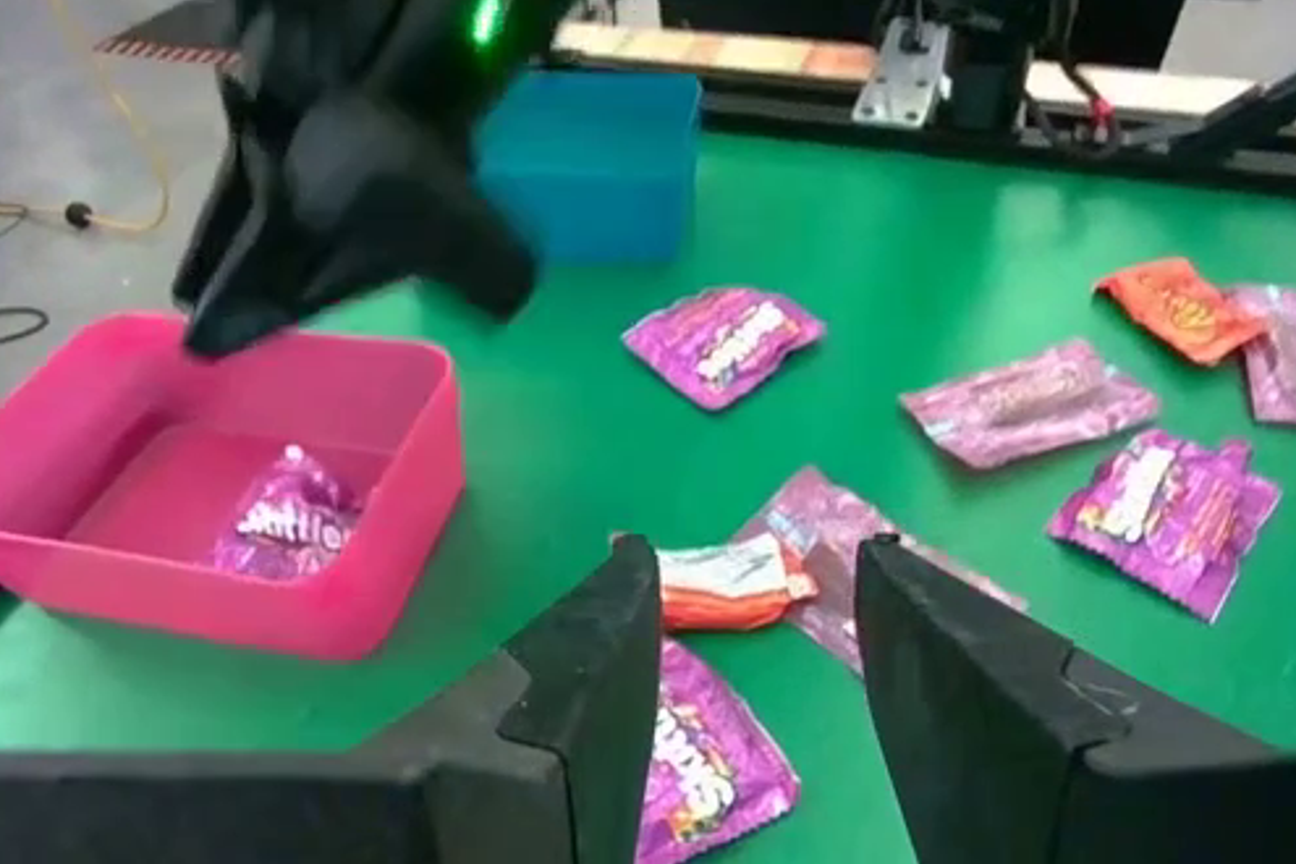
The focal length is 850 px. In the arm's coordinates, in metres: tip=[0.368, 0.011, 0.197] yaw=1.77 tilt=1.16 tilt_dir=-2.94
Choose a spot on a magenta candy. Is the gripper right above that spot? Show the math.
Magenta candy: at (697, 765)
Spot straight below the gripper: below the picture
Error right in the picture ≈ -0.010 m
Error up in the picture ≈ 0.062 m
Picture right, in the arm's axes = (cos(yaw), sin(yaw)) = (cos(1.77), sin(1.77)) = (-0.198, 0.980)
Picture up, in the arm's axes = (-sin(yaw), cos(yaw)) = (-0.980, -0.198)
Move = error right × picture right + error up × picture up = -0.010 × (-0.198, 0.980) + 0.062 × (-0.980, -0.198) = (-0.059, -0.022) m
Goal = tip + move = (0.368, 0.011) + (-0.059, -0.022) = (0.309, -0.011) m
Distance to move = √((-0.059)² + (-0.022)²) = 0.063 m
Lined up (within 0.02 m)? 0.063 ≥ 0.02, so no
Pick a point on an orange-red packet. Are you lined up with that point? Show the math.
Orange-red packet: at (731, 579)
Spot straight below the gripper: below the picture
Error right in the picture ≈ 0.004 m
Error up in the picture ≈ 0.135 m
Picture right, in the arm's axes = (cos(yaw), sin(yaw)) = (cos(1.77), sin(1.77)) = (-0.198, 0.980)
Picture up, in the arm's axes = (-sin(yaw), cos(yaw)) = (-0.980, -0.198)
Move = error right × picture right + error up × picture up = 0.004 × (-0.198, 0.980) + 0.135 × (-0.980, -0.198) = (-0.133, -0.023) m
Goal = tip + move = (0.368, 0.011) + (-0.133, -0.023) = (0.235, -0.012) m
Distance to move = √((-0.133)² + (-0.023)²) = 0.135 m
Lined up (within 0.02 m)? 0.135 ≥ 0.02, so no
